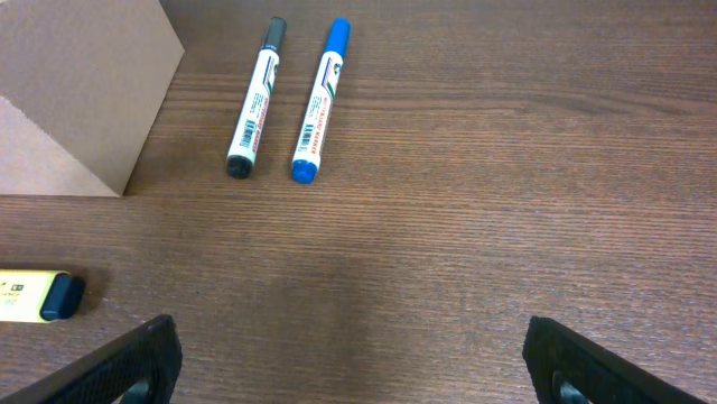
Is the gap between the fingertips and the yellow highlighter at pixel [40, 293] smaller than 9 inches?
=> Yes.
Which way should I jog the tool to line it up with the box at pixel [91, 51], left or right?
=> left
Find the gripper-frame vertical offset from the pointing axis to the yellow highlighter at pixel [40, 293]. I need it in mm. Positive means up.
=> -45
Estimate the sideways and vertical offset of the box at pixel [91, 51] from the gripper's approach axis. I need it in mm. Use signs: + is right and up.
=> [-141, 64]
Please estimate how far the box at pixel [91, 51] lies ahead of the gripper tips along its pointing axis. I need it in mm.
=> 134
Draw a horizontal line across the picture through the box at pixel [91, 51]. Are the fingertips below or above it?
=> Below.
